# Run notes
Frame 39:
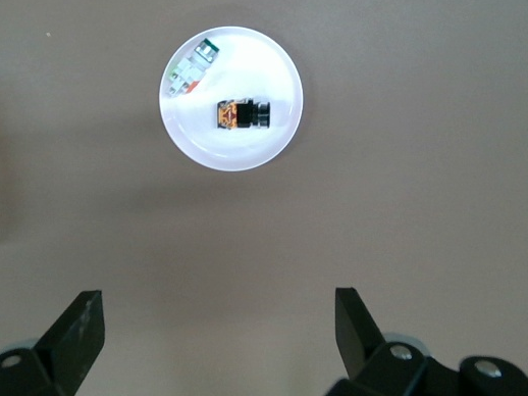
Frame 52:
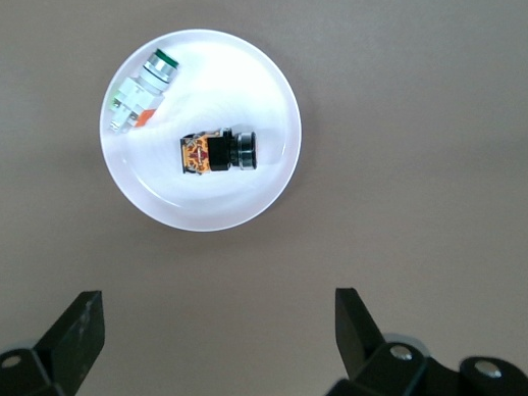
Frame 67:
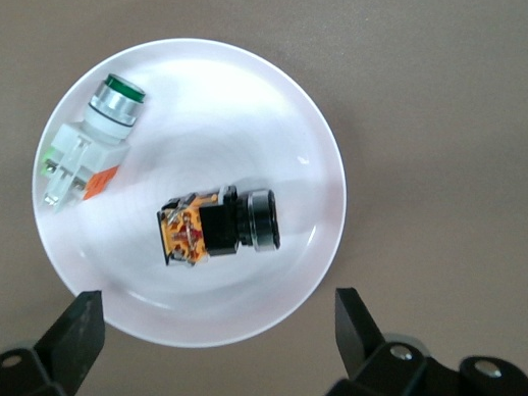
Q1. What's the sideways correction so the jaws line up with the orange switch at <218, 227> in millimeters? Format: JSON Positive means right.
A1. {"right_mm": -3}

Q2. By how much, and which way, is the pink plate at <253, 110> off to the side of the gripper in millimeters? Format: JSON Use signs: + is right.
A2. {"right_mm": 17}

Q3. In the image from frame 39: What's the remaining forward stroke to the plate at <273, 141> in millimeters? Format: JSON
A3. {"value_mm": 366}

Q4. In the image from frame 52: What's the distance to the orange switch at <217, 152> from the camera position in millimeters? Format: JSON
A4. {"value_mm": 348}

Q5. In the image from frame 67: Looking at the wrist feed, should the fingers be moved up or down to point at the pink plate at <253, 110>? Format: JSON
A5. {"value": "up"}

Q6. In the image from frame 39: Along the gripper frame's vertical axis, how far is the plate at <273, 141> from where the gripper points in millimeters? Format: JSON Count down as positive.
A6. {"down_mm": -33}

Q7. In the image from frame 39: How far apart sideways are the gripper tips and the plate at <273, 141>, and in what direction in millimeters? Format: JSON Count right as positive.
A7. {"right_mm": 52}

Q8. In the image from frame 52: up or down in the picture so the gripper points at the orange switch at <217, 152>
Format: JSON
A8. {"value": "up"}

